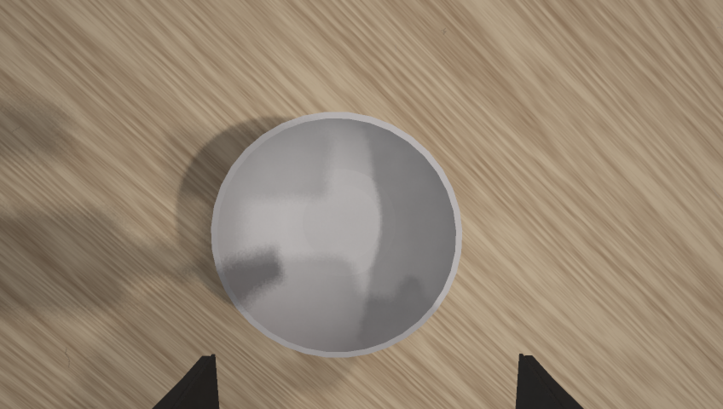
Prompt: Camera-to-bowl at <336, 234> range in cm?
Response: 22.8 centimeters

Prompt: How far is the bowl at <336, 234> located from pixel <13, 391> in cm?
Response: 23.6 centimeters

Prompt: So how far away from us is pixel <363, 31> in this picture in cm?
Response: 21.7 centimeters

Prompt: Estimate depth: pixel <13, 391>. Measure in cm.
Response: 24.4 centimeters

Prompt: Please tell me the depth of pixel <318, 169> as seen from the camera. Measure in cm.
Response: 21.9 centimeters

